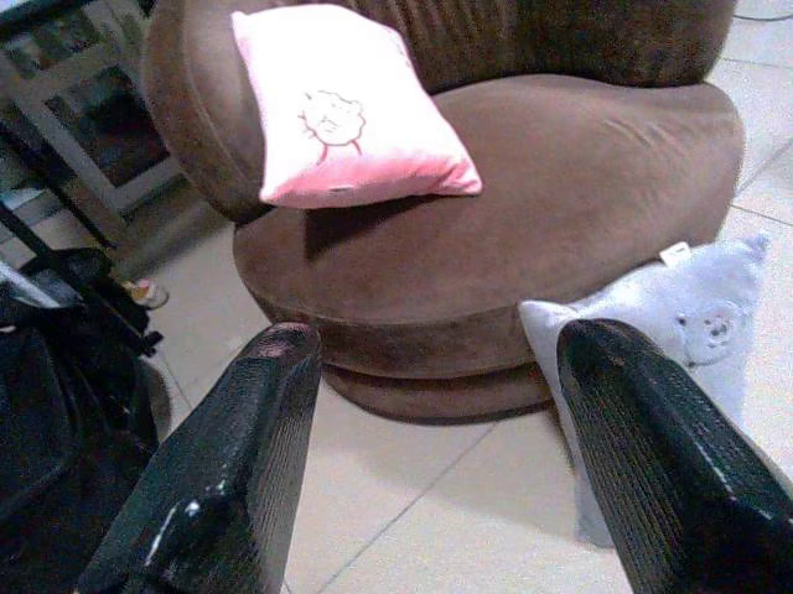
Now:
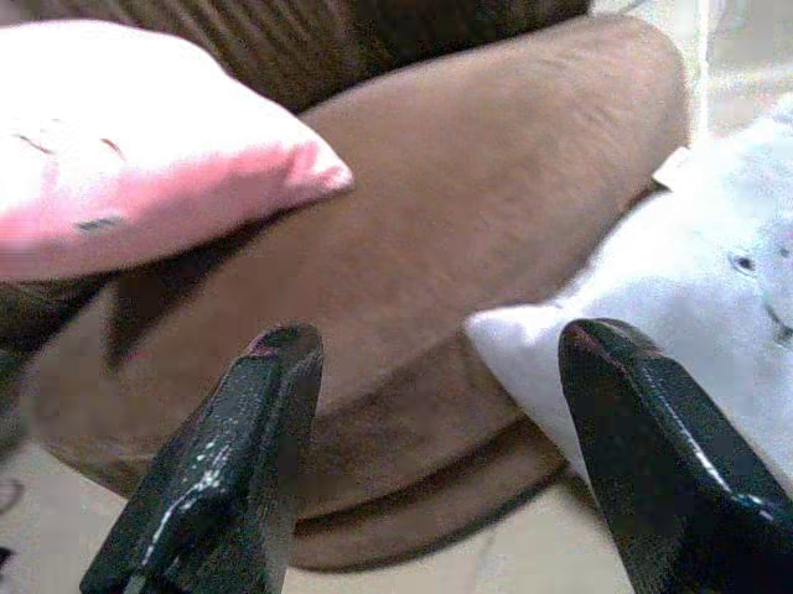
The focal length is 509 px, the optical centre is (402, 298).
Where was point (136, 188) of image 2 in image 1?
[363, 173]
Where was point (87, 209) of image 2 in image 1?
[337, 181]
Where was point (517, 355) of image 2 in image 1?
[540, 329]
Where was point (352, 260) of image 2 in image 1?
[467, 244]
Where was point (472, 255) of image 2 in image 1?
[537, 265]
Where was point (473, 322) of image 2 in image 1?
[524, 303]
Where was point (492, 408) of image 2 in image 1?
[518, 351]
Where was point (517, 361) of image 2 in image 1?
[539, 332]
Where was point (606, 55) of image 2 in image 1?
[681, 144]
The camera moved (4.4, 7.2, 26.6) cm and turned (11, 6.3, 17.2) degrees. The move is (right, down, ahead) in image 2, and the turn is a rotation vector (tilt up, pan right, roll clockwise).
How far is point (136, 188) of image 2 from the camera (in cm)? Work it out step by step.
Match in image 1: (363, 173)
Lens distortion: small
Without the rotation = (363, 173) rotated by (-11, -6.3, -17.2) degrees = (288, 296)
Parallax in x = 288 - 136 = 152 px
Pixels from centre = 288 - 402 = -114 px
Depth = (focal length * move right - pixels from centre * move ahead) / parallax = (509 * 4.4 - (-114) * 26.6) / 152 = (2239.6 - (-3032.4)) / 152 = 5272 / 152 = 34.7 cm
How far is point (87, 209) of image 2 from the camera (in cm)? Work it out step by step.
Match in image 1: (337, 181)
Lens distortion: small
Without the rotation = (337, 181) rotated by (-11, -6.3, -17.2) degrees = (264, 311)
Parallax in x = 264 - 87 = 177 px
Pixels from centre = 264 - 402 = -138 px
Depth = (focal length * move right - pixels from centre * move ahead) / parallax = (509 * 4.4 - (-138) * 26.6) / 177 = (2239.6 - (-3670.8)) / 177 = 5910.4 / 177 = 33.4 cm
